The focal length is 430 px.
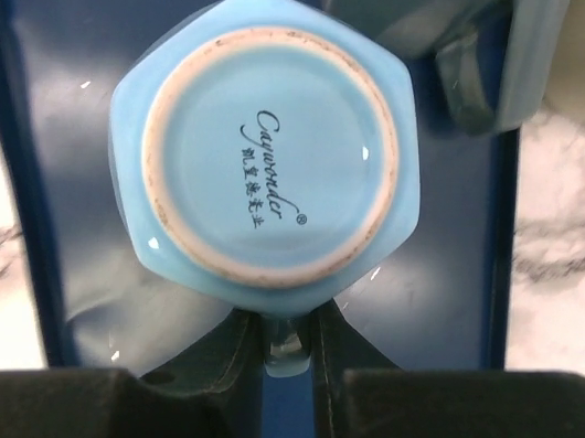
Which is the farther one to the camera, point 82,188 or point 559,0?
point 82,188

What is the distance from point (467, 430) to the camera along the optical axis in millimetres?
30

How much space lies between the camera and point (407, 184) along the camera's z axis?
0.270ft

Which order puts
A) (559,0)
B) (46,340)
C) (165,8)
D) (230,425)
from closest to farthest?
1. (230,425)
2. (559,0)
3. (165,8)
4. (46,340)

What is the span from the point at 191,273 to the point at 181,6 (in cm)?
14.1

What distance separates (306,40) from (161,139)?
30 mm

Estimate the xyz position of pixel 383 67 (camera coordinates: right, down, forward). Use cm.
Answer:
(1.7, -2.8, 8.1)

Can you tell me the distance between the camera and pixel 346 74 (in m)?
0.078

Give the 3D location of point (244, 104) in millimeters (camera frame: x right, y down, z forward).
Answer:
(-8, -20, 77)

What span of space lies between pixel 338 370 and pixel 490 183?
0.493ft

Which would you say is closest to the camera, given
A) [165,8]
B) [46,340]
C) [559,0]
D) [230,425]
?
[230,425]

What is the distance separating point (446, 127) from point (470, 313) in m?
0.090

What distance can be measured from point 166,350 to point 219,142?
0.527ft

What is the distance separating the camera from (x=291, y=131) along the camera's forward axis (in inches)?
3.12

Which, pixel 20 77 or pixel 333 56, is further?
pixel 20 77

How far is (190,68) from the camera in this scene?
0.243 feet

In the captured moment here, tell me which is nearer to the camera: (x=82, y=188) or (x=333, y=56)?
(x=333, y=56)

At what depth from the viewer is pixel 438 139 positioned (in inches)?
7.50

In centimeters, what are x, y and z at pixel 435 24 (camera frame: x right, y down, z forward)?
(4.8, -6.4, 14.4)

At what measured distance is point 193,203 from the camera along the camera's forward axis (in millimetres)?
78

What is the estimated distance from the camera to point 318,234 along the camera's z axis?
0.081 meters

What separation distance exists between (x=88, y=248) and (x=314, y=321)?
13.3 centimetres

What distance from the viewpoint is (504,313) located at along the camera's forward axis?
20.2 cm
